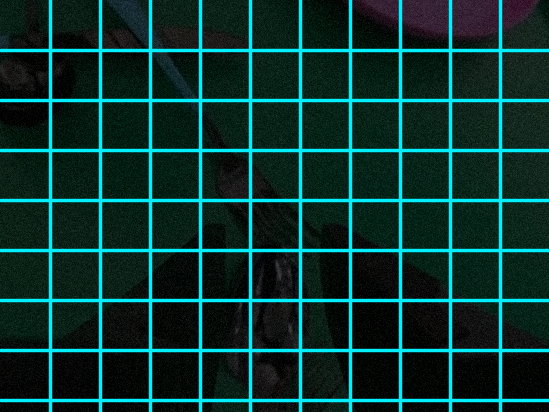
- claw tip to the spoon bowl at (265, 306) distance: 12.1 centimeters.
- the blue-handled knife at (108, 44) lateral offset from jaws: 7.5 centimeters left.
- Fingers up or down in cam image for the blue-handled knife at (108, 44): Up.
